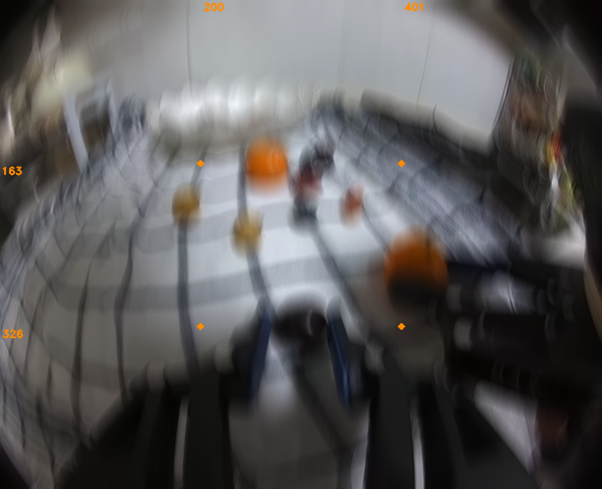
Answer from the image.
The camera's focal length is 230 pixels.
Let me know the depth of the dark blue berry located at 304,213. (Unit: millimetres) 184
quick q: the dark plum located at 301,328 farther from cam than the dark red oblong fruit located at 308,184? no
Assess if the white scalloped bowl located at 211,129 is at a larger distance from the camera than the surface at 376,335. yes
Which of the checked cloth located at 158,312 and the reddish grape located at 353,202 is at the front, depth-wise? checked cloth
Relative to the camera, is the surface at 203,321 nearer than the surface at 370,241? yes
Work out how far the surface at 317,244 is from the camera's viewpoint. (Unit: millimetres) 178
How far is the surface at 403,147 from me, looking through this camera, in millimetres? 244
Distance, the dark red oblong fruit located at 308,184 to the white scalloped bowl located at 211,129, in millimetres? 132
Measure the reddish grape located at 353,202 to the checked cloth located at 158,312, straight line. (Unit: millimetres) 177
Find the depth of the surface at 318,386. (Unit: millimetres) 109
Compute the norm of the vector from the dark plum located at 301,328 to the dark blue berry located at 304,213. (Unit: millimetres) 101
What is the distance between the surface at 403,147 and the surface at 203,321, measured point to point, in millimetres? 280
